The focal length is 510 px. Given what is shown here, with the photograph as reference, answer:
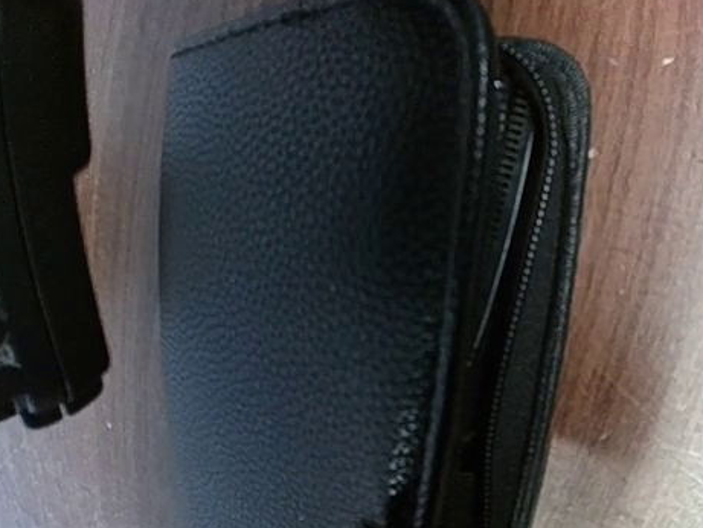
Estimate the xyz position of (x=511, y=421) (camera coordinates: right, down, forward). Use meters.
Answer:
(0.033, 0.033, 0.099)

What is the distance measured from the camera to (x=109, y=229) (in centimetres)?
18.3

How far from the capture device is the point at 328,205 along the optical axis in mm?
98

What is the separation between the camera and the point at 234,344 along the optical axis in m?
0.13

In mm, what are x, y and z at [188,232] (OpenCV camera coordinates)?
(-47, -9, 143)

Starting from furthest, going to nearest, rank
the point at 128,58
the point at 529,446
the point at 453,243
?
1. the point at 128,58
2. the point at 529,446
3. the point at 453,243

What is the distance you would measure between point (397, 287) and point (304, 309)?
0.03 meters

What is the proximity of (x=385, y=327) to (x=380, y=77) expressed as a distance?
44 mm

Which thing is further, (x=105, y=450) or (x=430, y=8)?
(x=105, y=450)

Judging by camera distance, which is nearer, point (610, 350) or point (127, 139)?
point (610, 350)

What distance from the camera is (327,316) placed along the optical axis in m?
0.10

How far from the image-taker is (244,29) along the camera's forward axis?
11.8 centimetres

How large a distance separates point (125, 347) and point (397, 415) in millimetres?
139

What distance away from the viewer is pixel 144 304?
0.580 ft

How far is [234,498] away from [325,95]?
4.45 inches

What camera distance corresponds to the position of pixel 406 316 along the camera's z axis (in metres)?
0.08

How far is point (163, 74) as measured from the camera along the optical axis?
0.16 m

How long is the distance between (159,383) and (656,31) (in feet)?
0.62

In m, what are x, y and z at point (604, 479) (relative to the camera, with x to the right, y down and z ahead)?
(0.061, 0.052, 0.106)

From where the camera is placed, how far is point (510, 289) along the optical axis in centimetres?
9.4

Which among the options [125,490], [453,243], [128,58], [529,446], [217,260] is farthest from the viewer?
[125,490]

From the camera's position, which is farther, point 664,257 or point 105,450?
point 105,450

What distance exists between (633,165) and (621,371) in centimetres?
4.6
